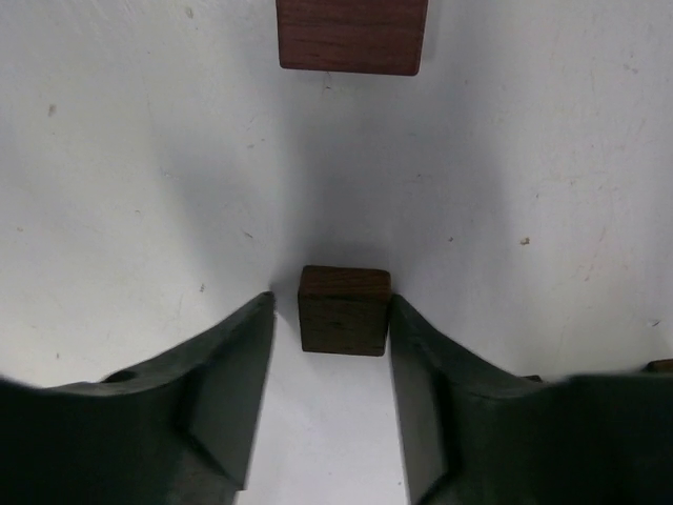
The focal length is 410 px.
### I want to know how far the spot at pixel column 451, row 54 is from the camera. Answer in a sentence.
That's 95 mm.

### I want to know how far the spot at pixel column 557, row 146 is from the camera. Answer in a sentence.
That's 107 mm.

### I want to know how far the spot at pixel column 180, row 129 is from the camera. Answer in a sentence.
That's 112 mm.

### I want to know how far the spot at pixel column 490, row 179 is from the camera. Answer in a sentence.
That's 115 mm.

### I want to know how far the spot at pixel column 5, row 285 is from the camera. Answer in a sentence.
That's 159 mm.

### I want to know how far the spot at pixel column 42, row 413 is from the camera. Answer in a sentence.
That's 42 mm.

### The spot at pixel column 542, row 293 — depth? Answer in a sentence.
That's 140 mm.

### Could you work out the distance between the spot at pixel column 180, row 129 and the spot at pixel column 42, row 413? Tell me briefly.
87 mm or so.

